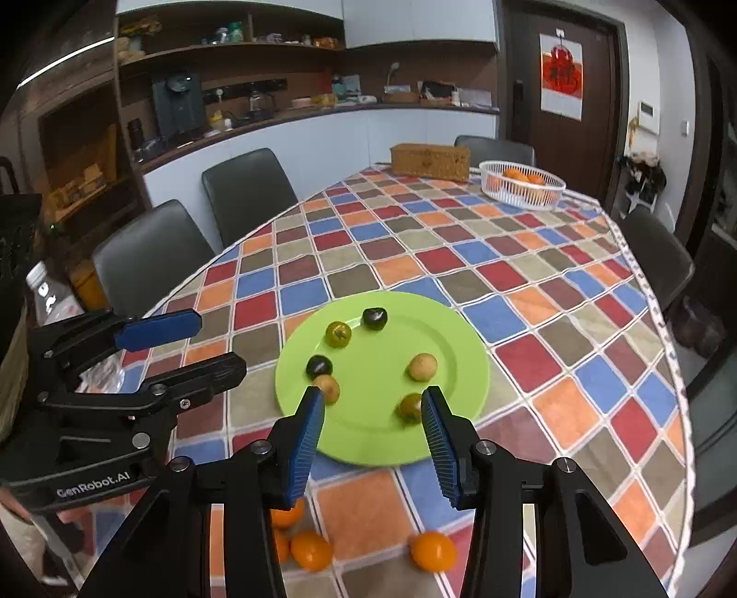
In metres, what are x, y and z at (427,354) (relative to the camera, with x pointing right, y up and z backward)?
(0.054, -0.037, -0.275)

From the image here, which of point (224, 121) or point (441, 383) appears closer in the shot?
point (441, 383)

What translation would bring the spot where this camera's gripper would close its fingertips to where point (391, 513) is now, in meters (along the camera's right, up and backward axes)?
(0.014, -0.122, -0.061)

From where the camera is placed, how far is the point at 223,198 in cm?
88.7

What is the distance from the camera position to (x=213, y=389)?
4.39 inches

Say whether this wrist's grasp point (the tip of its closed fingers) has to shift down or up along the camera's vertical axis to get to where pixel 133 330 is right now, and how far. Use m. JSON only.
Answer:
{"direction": "up", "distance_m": 0.029}

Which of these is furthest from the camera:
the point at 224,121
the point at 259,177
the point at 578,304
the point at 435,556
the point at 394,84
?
the point at 394,84

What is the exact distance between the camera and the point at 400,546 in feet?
0.551

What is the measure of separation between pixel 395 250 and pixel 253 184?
82.2cm

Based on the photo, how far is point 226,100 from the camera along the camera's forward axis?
1068 mm

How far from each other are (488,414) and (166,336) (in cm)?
27.4

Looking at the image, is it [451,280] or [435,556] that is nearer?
[435,556]

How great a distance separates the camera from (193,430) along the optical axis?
248 mm

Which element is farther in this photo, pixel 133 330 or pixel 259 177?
pixel 259 177

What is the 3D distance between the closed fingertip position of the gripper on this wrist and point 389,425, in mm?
133

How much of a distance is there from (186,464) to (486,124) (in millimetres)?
1969

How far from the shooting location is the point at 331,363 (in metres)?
0.284

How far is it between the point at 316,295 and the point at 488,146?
41.63 inches

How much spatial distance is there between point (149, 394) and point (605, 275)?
62.8 centimetres

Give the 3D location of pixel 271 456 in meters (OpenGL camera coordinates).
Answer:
(-0.031, -0.043, -0.076)

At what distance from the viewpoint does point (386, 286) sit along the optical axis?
1.337ft

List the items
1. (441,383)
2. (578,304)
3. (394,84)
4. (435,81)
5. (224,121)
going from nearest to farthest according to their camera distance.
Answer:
(441,383), (578,304), (224,121), (435,81), (394,84)

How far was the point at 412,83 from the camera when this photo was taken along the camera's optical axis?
5.050ft

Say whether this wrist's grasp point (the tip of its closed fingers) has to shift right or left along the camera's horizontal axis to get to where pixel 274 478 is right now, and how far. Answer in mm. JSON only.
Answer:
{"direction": "left", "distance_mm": 30}

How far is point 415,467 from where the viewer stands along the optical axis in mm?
219

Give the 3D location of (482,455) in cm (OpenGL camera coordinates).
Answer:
(3.3, -4.2, -7.5)

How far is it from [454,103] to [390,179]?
128.9 centimetres
